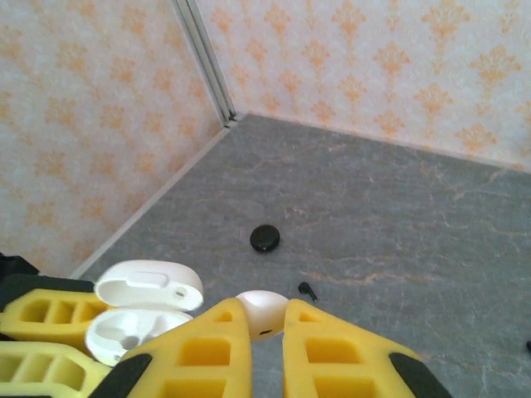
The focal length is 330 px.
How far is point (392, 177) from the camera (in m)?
0.564
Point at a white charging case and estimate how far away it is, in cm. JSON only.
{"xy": [152, 292], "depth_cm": 14.2}
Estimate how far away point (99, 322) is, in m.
0.135
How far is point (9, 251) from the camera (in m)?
0.569
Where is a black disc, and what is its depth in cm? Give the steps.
Location: (264, 240)
Edges: (255, 248), (275, 228)
Size in the image = √((275 − 255)² + (248 − 228)²) = 28 px
True size ≈ 4.6 cm
Depth = focal length × true size / size in the image = 330 × 4.6 / 28 = 54.2 cm
